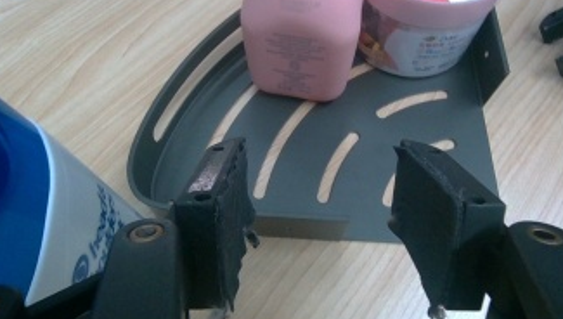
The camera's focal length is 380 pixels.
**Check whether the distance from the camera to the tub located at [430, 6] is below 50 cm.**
yes

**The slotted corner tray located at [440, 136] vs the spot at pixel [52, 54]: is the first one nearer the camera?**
yes

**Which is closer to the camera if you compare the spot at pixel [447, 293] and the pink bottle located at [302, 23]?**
the spot at pixel [447, 293]

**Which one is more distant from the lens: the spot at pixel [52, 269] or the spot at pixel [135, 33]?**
the spot at pixel [135, 33]

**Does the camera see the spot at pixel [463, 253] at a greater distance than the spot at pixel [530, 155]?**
no

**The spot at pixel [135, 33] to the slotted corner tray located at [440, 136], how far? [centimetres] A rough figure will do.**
25 cm

